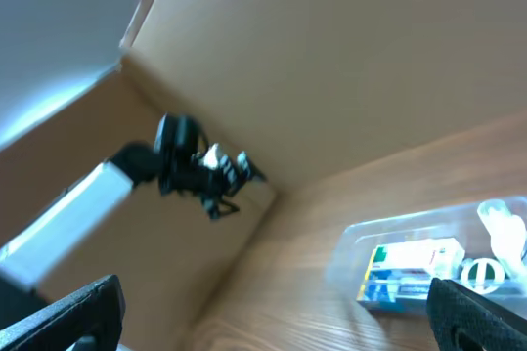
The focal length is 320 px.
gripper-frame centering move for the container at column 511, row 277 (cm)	27.3 to the right, 19.8 down
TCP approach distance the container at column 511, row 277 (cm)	22.3
